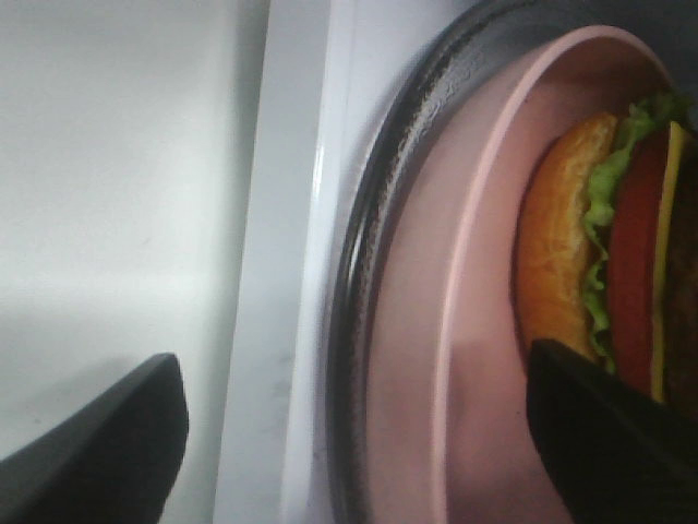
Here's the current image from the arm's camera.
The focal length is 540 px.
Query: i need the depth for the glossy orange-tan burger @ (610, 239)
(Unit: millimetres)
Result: 156
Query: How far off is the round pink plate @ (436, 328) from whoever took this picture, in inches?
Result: 4.1
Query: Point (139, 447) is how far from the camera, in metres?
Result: 0.102
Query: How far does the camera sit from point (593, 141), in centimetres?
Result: 16.7
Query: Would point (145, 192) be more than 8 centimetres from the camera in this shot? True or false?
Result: True.
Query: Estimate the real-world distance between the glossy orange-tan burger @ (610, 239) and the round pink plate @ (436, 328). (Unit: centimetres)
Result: 8.0
